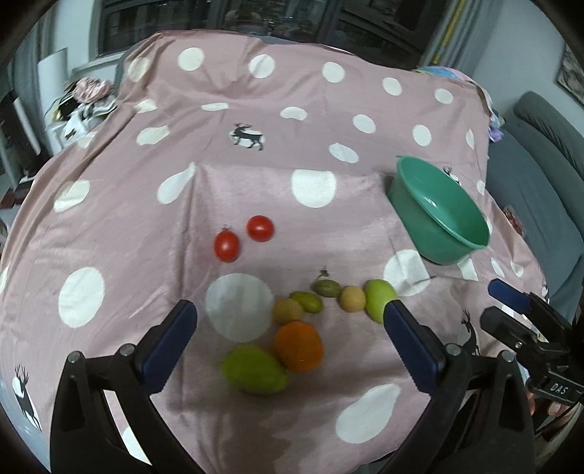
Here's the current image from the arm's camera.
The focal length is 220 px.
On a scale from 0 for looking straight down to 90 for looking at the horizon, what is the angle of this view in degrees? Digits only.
40
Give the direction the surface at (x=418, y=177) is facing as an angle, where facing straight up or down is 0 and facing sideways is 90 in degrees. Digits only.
77
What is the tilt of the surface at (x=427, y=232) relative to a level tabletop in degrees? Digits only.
79
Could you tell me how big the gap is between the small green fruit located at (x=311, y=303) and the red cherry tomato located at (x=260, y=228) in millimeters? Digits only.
67
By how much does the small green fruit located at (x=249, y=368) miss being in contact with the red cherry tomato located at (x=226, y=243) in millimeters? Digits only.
89
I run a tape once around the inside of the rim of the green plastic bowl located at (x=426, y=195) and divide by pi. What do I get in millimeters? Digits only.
198
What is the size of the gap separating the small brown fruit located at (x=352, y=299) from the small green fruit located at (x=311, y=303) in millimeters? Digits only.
21
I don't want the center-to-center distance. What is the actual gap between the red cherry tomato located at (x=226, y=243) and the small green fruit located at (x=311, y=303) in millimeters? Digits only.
65
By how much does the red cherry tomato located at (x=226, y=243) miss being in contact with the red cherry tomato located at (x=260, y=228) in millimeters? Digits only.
22
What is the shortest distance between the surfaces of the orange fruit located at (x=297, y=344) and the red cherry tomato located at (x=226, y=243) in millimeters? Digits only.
85
